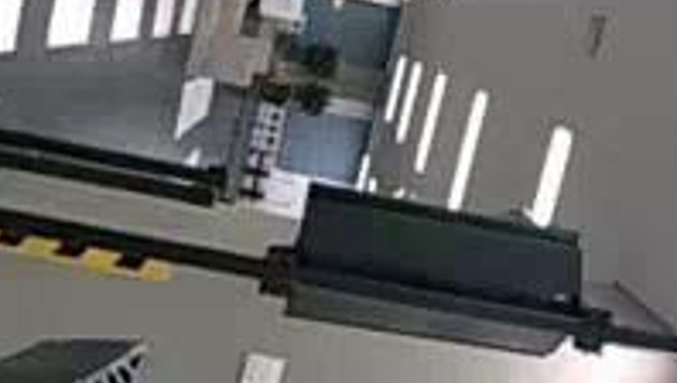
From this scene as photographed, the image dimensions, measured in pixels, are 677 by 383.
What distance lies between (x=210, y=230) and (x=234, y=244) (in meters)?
0.10

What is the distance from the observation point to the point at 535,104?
488.5 cm

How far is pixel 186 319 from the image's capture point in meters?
2.49

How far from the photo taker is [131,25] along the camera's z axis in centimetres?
423.3

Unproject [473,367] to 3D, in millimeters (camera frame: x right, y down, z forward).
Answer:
(466, 600, 2538)

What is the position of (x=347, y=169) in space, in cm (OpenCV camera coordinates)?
(16.5, -37.1, 1200.6)

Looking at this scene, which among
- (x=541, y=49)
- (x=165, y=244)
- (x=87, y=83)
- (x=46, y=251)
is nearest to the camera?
(x=165, y=244)

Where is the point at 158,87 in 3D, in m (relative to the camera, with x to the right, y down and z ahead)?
(-1.243, -0.740, 5.305)

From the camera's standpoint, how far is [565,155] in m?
4.16

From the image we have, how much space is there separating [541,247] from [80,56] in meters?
2.55

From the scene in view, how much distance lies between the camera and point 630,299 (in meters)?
3.04

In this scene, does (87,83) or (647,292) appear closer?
(647,292)

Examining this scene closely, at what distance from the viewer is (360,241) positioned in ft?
5.80

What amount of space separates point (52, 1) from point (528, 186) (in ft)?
9.74

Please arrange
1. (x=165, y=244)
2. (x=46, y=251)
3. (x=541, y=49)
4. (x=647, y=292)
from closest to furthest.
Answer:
1. (x=165, y=244)
2. (x=46, y=251)
3. (x=647, y=292)
4. (x=541, y=49)

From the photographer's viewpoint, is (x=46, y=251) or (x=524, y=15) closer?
(x=46, y=251)

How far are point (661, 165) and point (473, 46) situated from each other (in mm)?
4128

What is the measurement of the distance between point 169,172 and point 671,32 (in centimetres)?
224.6

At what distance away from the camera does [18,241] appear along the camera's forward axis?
2.44m

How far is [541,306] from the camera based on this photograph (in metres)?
1.76

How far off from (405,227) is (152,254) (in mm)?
577

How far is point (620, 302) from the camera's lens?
300.3 cm
